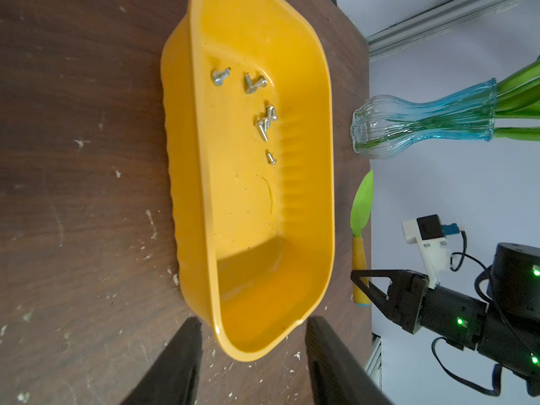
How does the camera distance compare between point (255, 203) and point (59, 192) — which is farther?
point (255, 203)

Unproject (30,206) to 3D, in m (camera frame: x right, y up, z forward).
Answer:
(-0.130, -0.002, 0.112)

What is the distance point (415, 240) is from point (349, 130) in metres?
0.222

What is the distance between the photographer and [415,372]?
639mm

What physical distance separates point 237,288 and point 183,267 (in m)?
0.079

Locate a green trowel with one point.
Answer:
(362, 207)

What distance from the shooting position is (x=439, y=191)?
0.527 m

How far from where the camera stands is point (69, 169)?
0.408ft

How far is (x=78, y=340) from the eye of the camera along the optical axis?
0.429 feet

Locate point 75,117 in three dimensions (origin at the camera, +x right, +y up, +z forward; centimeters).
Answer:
(-11.7, 4.7, 12.6)

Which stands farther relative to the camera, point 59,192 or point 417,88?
point 417,88

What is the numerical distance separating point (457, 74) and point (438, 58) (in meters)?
0.050

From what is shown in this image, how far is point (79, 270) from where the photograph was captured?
0.426ft

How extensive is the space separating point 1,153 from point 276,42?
8.38 inches

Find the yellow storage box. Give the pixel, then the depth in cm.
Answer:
(307,196), 26.1 cm

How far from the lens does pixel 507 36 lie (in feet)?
1.441

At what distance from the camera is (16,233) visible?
10.8 cm

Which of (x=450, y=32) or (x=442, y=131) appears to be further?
(x=450, y=32)

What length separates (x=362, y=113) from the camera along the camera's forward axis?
44.0cm
